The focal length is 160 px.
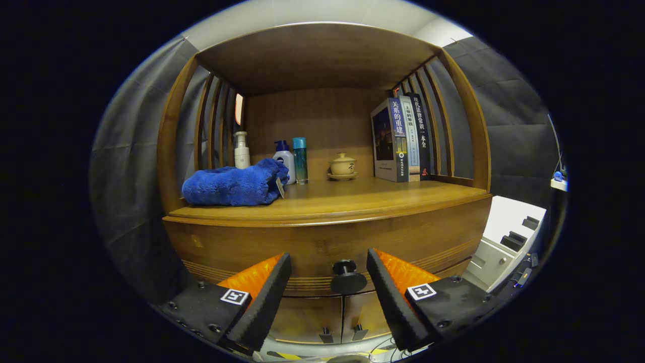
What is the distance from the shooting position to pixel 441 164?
321 mm

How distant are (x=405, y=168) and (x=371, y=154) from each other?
19.2 cm

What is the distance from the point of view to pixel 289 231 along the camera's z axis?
17.8cm

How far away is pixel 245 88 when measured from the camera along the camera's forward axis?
393 millimetres

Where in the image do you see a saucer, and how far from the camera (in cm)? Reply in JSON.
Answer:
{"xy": [342, 177], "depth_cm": 45.5}

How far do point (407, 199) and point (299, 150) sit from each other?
32.2cm

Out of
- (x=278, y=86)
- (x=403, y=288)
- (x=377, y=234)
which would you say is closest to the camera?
(x=403, y=288)

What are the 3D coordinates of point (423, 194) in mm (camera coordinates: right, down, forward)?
(150, 11, 229)

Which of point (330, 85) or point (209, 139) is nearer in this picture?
point (209, 139)

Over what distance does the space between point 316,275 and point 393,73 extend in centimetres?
59.3

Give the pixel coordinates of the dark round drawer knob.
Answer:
(347, 277)

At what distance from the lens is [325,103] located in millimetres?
495

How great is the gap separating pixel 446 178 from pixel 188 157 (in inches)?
23.15

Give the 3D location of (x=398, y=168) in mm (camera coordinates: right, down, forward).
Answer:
(168, -53, 362)

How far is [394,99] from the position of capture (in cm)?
33.2

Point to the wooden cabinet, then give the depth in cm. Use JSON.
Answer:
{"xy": [211, 252], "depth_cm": 18.2}

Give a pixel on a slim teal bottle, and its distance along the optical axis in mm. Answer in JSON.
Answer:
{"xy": [301, 160], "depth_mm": 445}

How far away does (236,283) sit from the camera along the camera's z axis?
0.269ft

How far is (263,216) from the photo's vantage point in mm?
182

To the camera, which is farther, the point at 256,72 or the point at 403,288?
the point at 256,72

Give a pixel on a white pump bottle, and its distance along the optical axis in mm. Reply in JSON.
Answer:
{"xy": [242, 150], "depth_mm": 417}

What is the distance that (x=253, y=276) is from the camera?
0.096 meters

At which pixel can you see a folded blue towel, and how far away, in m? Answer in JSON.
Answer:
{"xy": [234, 185], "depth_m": 0.204}
